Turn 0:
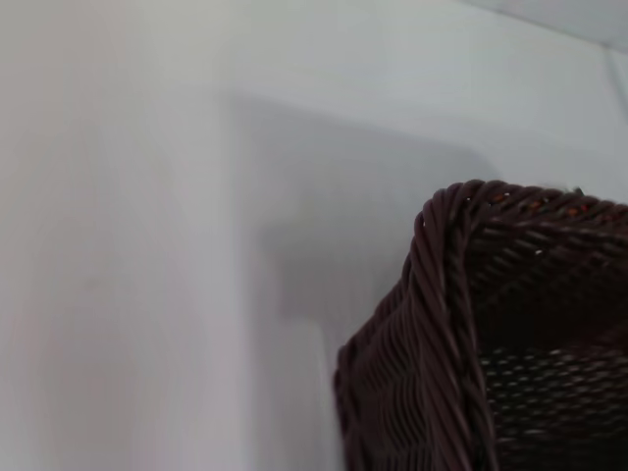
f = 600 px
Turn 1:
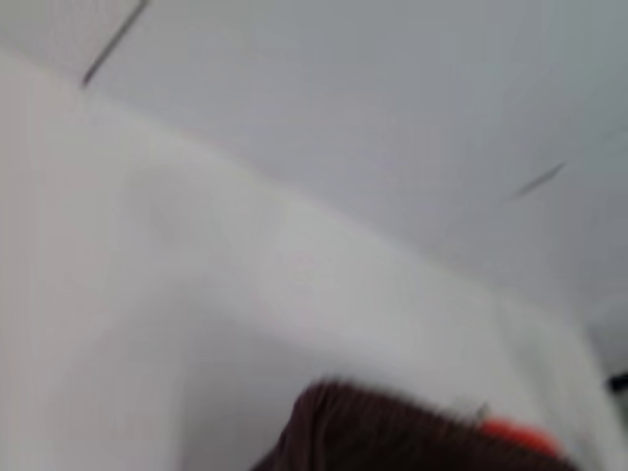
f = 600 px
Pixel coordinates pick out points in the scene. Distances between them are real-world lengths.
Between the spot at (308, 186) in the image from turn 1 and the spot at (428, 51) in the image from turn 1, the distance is 0.163 metres.
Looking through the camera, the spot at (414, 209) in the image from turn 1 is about 0.563 metres away.
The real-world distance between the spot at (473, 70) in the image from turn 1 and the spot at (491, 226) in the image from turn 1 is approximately 0.226 metres.
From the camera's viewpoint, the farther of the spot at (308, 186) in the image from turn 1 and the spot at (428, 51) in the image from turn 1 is the spot at (308, 186) in the image from turn 1.
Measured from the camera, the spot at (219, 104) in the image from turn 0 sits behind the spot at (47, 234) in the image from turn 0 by 0.073 metres.
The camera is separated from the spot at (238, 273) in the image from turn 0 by 0.295 metres.
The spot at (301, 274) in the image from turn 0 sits 0.315 metres from the camera.
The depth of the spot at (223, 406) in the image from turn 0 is 0.268 metres.
